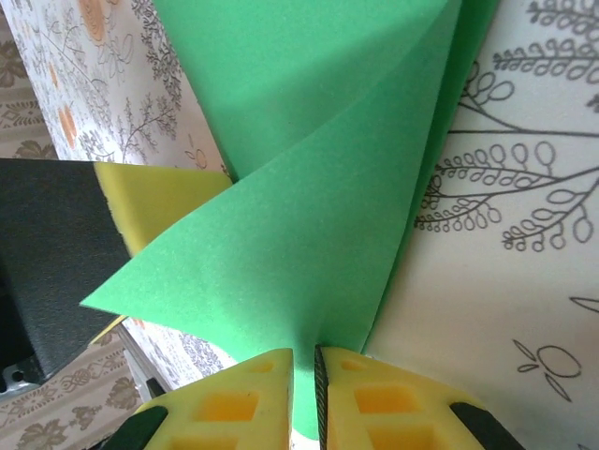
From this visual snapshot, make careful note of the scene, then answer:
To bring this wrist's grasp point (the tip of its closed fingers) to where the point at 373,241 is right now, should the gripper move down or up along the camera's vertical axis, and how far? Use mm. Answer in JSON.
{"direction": "up", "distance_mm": 32}

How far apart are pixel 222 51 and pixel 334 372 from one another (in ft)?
0.280

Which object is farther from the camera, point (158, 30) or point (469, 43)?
point (158, 30)

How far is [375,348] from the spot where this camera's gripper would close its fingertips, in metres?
0.018

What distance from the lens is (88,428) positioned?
0.627 metres

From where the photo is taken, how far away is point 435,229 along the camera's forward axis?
0.223ft

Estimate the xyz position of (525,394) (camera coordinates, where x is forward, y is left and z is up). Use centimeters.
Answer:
(6.4, -4.0, -3.0)

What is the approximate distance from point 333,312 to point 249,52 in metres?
0.066

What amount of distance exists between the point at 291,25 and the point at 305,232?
0.043 metres

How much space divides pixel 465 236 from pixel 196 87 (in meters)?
0.096

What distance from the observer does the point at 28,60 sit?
0.395m

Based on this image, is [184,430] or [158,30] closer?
[184,430]

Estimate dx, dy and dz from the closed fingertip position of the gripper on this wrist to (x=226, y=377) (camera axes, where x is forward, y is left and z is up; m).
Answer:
(-0.020, 0.017, 0.005)

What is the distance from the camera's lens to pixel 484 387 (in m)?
0.071

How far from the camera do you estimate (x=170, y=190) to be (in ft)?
0.334

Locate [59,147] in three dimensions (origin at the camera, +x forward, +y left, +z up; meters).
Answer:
(0.430, 0.289, 0.092)

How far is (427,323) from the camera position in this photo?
77mm

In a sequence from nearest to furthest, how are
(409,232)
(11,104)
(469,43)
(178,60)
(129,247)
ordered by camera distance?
(469,43)
(409,232)
(129,247)
(178,60)
(11,104)

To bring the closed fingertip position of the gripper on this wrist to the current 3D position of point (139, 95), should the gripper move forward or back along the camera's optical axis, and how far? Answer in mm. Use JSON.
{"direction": "forward", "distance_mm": 71}

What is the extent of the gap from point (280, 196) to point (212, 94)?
54 mm

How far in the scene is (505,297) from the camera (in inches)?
2.42

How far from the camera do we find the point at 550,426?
2.47 inches

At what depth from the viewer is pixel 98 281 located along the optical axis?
0.307ft

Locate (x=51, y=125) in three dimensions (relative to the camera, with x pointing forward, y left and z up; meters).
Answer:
(0.422, 0.293, 0.116)

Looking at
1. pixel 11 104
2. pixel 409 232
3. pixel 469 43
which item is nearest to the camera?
pixel 469 43

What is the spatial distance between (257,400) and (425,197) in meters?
0.048
